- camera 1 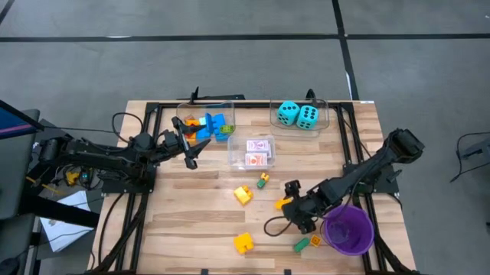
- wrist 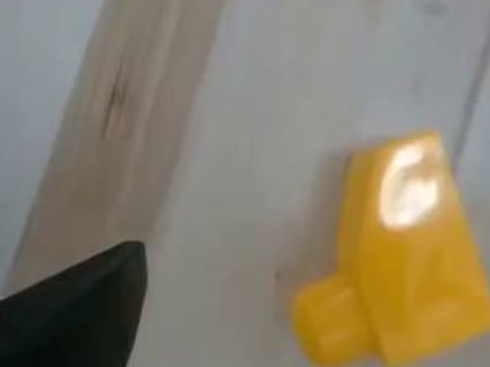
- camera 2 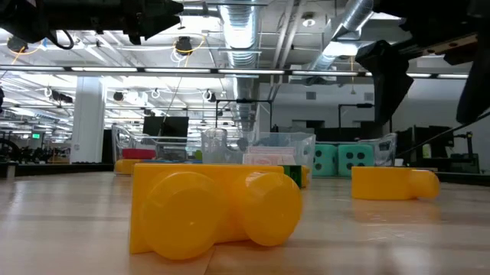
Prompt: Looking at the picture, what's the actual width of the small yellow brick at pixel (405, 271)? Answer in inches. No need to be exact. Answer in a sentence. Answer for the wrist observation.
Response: A grasp on the small yellow brick at pixel (405, 271) requires a jaw opening of about 2 inches.

